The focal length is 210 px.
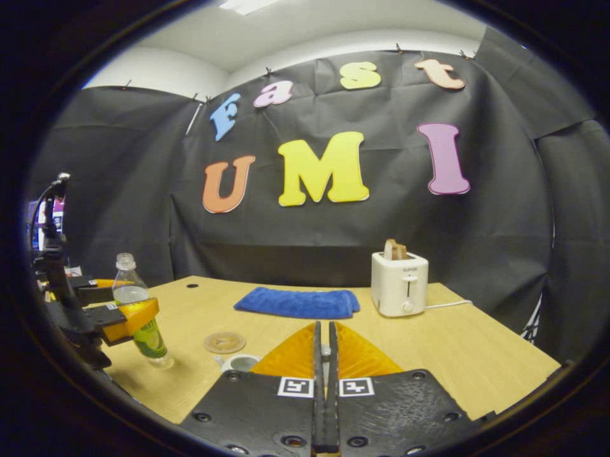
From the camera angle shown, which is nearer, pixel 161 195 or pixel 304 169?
pixel 304 169

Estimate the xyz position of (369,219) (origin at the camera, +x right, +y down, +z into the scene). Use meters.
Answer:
(0.223, -0.035, 0.678)

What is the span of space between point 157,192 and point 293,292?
1019 mm

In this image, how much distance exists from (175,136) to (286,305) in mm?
1343

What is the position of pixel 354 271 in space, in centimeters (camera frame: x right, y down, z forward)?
(17.5, 17.5, 69.8)

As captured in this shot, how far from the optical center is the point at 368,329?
15.72 inches

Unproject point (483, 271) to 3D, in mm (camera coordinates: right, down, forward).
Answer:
(614, 168, 487)

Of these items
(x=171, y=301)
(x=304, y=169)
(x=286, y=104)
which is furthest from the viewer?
(x=286, y=104)

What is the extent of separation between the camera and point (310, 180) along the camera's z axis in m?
0.779

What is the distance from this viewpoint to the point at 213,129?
3.434ft

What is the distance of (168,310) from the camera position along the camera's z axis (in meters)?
0.484

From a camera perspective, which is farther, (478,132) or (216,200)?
(216,200)

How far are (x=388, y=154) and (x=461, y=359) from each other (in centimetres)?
73.2

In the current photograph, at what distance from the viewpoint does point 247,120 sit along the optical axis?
95.7 centimetres

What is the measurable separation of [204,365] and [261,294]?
0.398 meters

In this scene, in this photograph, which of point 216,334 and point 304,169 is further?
point 304,169

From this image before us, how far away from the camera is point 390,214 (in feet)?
2.121

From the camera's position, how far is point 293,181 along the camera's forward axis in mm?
808

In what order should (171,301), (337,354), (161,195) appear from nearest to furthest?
1. (337,354)
2. (171,301)
3. (161,195)

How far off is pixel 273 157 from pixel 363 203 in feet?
1.548

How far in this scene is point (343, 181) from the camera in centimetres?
72.4

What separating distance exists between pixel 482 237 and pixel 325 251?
22.88 inches

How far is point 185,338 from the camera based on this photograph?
0.340m
